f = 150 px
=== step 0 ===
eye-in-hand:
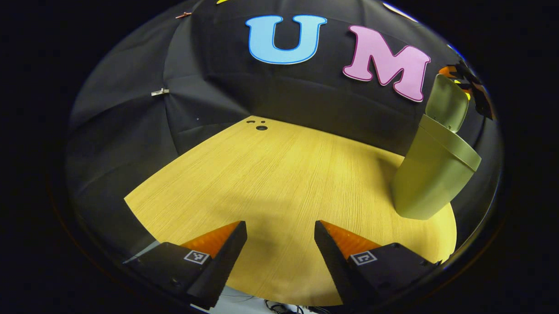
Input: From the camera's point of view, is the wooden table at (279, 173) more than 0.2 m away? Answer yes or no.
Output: Yes.
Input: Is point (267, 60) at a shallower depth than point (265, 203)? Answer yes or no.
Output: No.
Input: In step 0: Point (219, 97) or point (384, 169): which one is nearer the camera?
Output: Point (384, 169).
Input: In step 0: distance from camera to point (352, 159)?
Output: 0.506 m.
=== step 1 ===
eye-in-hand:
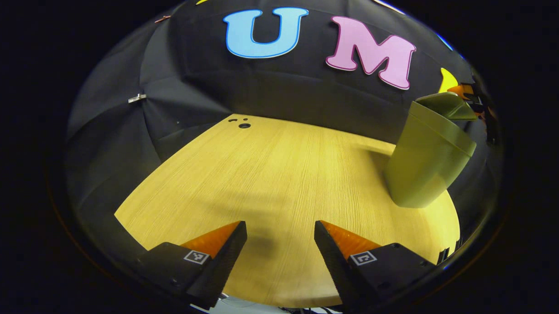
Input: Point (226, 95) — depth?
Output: 0.586 m.
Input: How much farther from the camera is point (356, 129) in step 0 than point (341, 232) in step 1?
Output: 0.456 m.
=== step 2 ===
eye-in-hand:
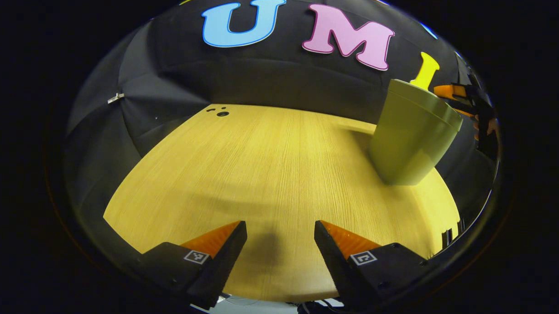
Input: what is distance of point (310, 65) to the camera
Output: 0.438 m.
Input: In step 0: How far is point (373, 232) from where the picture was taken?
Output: 0.242 m.
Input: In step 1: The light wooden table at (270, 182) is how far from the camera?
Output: 0.347 m.
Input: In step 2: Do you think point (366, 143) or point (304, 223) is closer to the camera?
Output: Point (304, 223).
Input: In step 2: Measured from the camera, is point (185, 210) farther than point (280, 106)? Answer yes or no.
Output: No.
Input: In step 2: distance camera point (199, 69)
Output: 0.446 m.
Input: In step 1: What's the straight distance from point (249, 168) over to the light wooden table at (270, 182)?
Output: 0.077 m.
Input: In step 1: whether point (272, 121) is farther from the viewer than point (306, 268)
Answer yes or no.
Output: Yes.
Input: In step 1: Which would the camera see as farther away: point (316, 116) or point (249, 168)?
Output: Point (316, 116).
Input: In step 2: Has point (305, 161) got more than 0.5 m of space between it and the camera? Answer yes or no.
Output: No.
